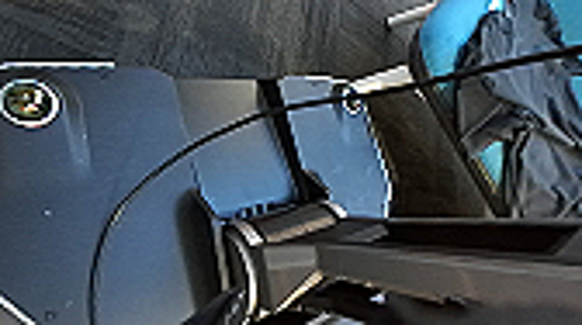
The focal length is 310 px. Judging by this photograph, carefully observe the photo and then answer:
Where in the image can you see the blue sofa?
[438,39]

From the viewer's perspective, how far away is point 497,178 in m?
0.771
